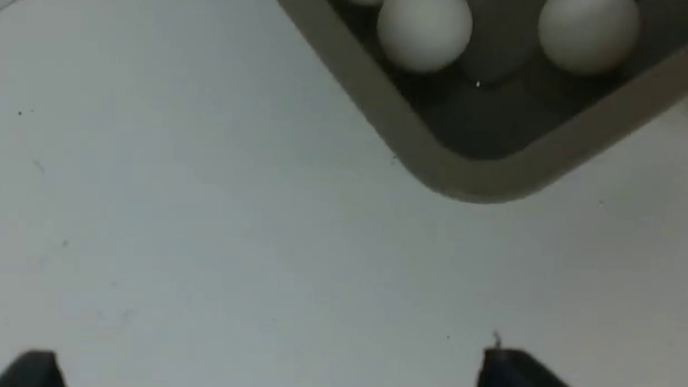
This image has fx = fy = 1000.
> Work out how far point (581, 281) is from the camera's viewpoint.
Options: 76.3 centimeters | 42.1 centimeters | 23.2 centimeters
42.1 centimeters
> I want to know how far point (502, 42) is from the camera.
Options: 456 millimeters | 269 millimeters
456 millimeters
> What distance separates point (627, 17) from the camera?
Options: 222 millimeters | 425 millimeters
425 millimeters
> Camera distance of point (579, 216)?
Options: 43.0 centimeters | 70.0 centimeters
43.0 centimeters
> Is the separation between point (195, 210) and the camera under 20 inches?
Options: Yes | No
Yes
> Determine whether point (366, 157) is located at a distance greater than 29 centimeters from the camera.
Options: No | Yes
Yes
